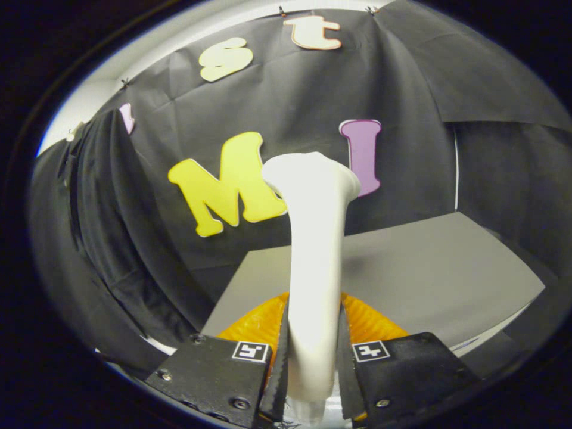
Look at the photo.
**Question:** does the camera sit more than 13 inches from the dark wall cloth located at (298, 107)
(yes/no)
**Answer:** Yes.

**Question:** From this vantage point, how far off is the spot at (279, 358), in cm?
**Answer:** Somewhere near 6.2 centimeters.

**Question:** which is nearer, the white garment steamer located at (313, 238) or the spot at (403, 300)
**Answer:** Pretty sure it's the white garment steamer located at (313, 238).

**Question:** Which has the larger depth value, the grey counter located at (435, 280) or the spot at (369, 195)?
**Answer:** The more distant is the spot at (369, 195).

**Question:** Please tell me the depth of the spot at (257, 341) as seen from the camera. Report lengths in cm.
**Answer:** Approximately 7.6 centimeters.

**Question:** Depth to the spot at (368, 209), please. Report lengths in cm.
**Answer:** Roughly 57.8 centimeters.

